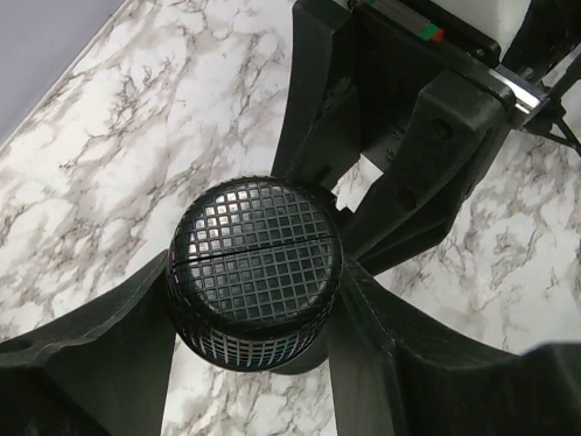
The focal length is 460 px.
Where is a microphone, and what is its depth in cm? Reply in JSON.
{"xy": [257, 271], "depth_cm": 11.9}
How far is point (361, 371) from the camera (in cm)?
3.2
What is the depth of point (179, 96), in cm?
58.9
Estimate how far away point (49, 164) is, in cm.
56.3
